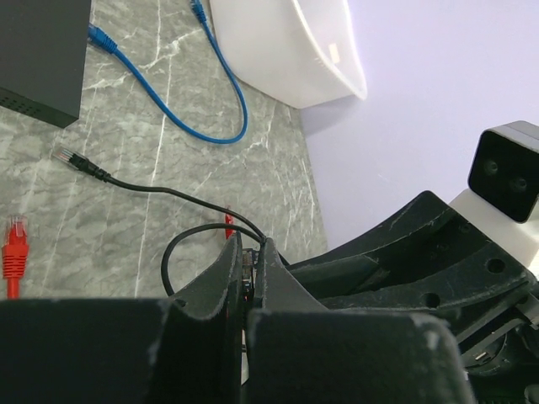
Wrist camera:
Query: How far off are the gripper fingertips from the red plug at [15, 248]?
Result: 7.1 in.
